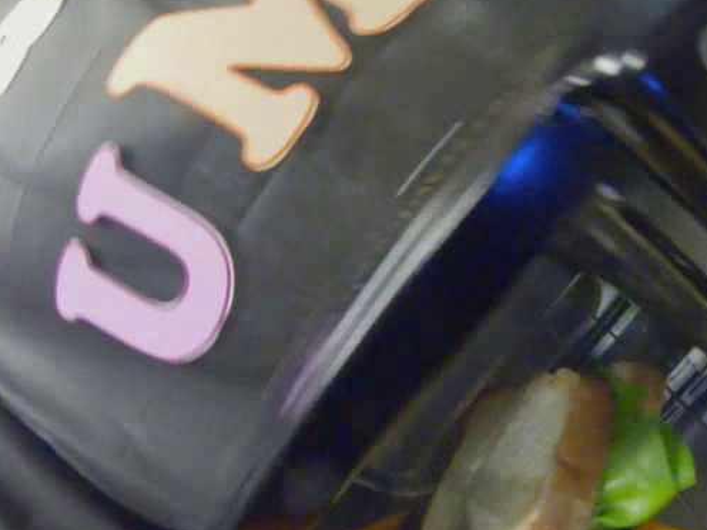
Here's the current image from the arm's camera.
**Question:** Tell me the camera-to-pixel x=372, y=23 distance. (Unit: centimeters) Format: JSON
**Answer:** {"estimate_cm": 47.4}

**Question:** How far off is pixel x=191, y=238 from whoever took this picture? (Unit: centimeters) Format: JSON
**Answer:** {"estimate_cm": 52.4}

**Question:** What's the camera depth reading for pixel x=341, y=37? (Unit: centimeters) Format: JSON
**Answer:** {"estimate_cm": 48.2}

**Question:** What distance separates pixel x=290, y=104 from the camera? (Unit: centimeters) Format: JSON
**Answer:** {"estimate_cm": 49.0}

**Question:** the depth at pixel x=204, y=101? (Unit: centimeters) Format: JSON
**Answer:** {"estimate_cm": 50.3}

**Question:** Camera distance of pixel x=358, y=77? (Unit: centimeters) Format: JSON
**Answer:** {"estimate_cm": 47.5}

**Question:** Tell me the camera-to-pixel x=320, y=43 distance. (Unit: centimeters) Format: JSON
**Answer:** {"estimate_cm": 48.6}

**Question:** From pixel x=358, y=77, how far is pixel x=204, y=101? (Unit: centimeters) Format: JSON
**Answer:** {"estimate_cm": 18.2}

